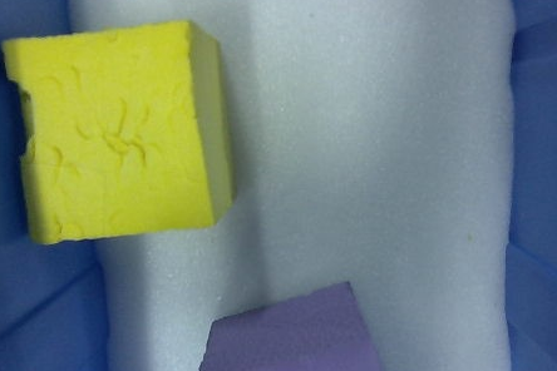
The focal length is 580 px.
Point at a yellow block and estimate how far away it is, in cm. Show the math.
Pixel: (114, 129)
Opposite edges: (109, 31), (132, 235)
Size in pixels = √((132 − 109)² + (235 − 31)²) = 205 px
Physical size ≈ 5.7 cm
Depth = focal length × physical size ÷ size in pixels = 580 × 5.7 ÷ 205 = 16.1 cm
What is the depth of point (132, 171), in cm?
16.6
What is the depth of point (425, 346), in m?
0.229
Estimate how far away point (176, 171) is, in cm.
16.5
